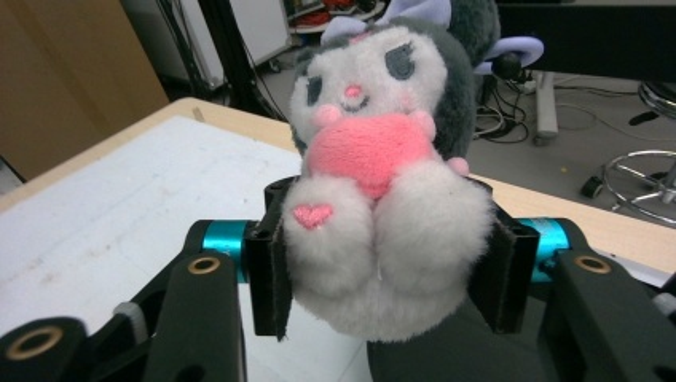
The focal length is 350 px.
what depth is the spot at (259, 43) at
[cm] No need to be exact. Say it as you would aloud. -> Two hundred twenty-three centimetres.
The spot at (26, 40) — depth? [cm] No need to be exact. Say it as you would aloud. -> One hundred thirty-seven centimetres.
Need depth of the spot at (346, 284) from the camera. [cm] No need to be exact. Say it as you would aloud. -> Eight centimetres.
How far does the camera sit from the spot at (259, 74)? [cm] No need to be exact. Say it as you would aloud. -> Two hundred forty centimetres.
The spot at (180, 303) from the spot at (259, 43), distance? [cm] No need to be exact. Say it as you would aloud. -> Two hundred forty-three centimetres.
